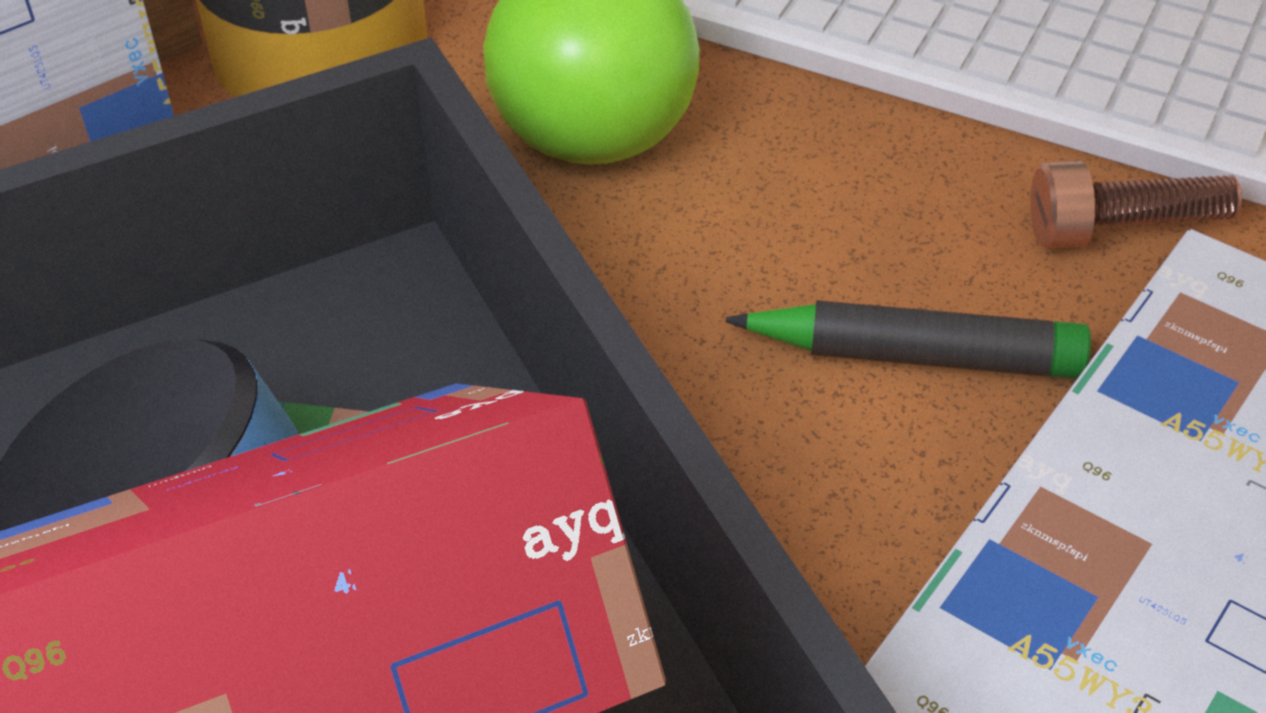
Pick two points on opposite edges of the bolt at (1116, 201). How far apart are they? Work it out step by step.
Real span ≈ 7.3 cm
Endpoints: (1031, 206), (1240, 196)
Span in pixels = √((1240 − 1031)² + (206 − 196)²) = 209 px
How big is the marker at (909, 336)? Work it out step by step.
Real span ≈ 12.1 cm
Endpoints: (725, 320), (1090, 352)
Span in pixels = √((1090 − 725)² + (352 − 320)²) = 366 px
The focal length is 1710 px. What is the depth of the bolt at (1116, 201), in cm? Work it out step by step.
Depth = focal length × real span ÷ span in pixels = 1710 × 7.3 ÷ 209 = 59.7 cm
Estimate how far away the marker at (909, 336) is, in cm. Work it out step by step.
Depth = focal length × real span ÷ span in pixels = 1710 × 12.1 ÷ 366 = 56.5 cm
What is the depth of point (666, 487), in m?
0.47
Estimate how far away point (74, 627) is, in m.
0.33
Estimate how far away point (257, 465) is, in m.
0.40
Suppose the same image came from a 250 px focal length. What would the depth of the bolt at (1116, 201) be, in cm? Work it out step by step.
Depth = focal length × real span ÷ span in pixels = 250 × 7.3 ÷ 209 = 8.7 cm
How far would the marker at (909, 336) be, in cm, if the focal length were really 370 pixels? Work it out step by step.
Depth = focal length × real span ÷ span in pixels = 370 × 12.1 ÷ 366 = 12.2 cm
